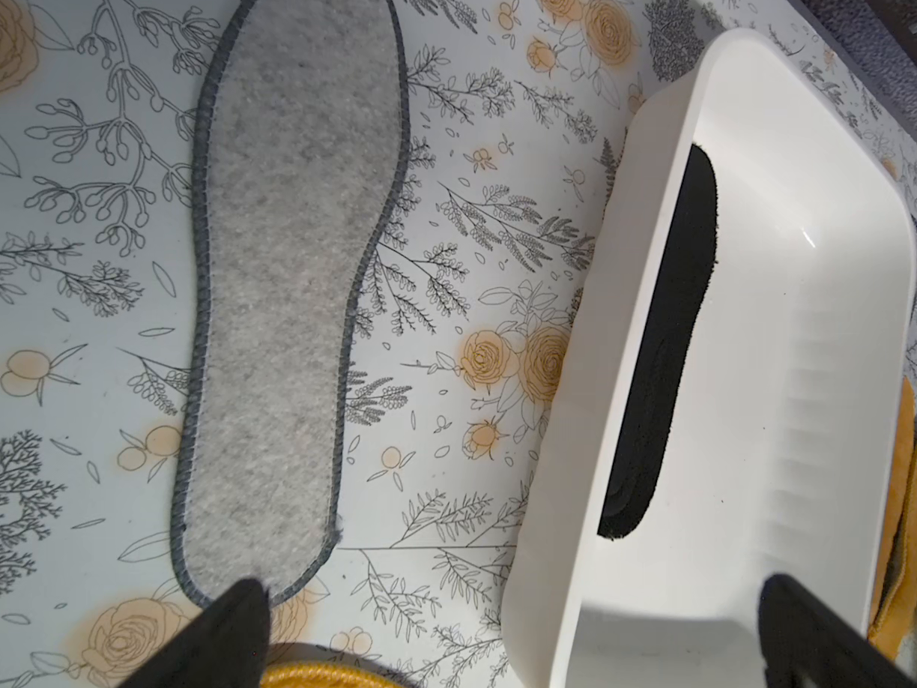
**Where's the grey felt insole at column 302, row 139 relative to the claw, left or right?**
For the grey felt insole at column 302, row 139, it's left.

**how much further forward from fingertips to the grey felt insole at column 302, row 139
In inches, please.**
Approximately 6 in.

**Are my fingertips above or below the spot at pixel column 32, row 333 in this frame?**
The fingertips appear below the spot at pixel column 32, row 333 in the frame.

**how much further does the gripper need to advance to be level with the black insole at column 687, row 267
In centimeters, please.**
Approximately 23 cm.

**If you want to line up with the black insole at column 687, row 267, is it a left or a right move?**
Right, as far as I can tell.

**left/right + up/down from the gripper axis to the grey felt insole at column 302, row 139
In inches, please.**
It's 3 in to the left and 2 in up.

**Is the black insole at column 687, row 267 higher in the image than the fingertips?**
Yes.

